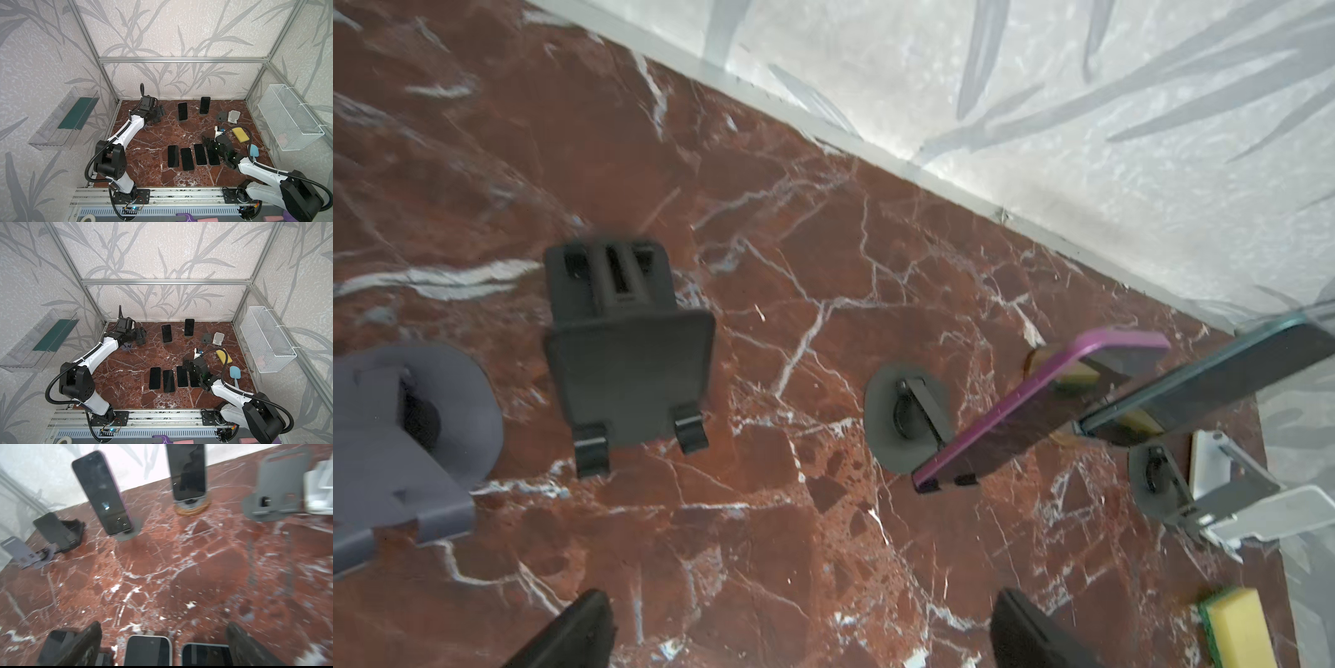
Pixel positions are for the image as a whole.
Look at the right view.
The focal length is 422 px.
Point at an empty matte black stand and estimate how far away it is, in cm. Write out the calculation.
Location: (627, 351)
Endpoints: (550, 366), (715, 324)
Apparent size = √((715 - 550)² + (366 - 324)²) = 170 px
Physical size ≈ 6.9 cm
Depth = focal length · physical size / apparent size = 422 · 6.9 / 170 = 17.1 cm
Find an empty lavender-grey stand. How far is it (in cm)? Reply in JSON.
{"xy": [379, 447], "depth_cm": 14.8}
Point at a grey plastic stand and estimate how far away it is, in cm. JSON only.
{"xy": [903, 417], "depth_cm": 33.0}
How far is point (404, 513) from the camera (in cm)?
18.6
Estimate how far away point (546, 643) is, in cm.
7.6
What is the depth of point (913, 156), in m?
0.41
